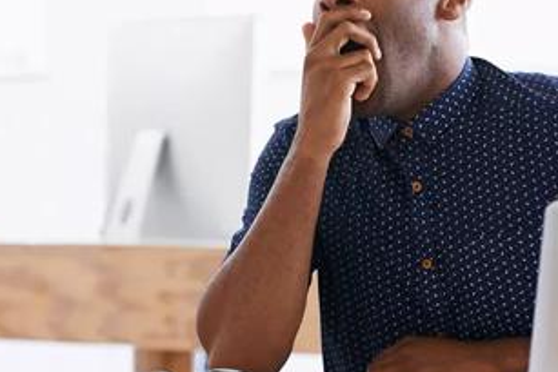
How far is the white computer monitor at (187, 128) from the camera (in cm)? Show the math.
Edge pixels: (179, 17), (173, 242)
Actual size ~ 39.7 cm
Apparent size = sqrt((179 - 173)**2 + (242 - 17)**2) = 225 px
Focal length ~ 2020 px
Distance = focal length * actual size / apparent size = 2020 * 39.7 / 225 = 356.4 cm
